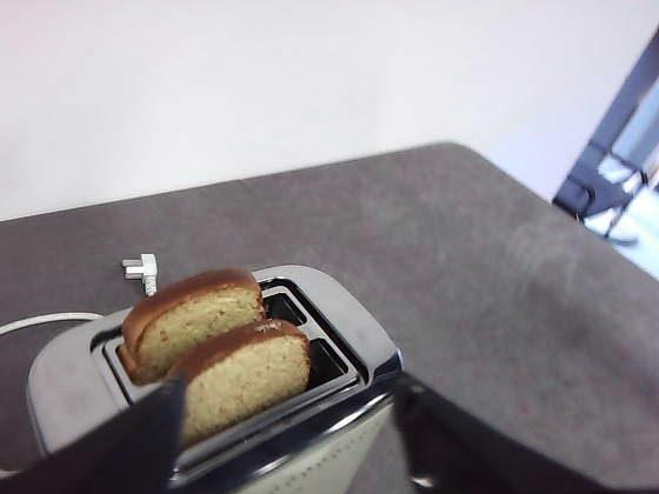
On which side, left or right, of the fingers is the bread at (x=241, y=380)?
Left.

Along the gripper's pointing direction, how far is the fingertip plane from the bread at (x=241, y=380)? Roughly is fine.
0.17 metres.

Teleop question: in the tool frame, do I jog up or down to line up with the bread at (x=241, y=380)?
Down.

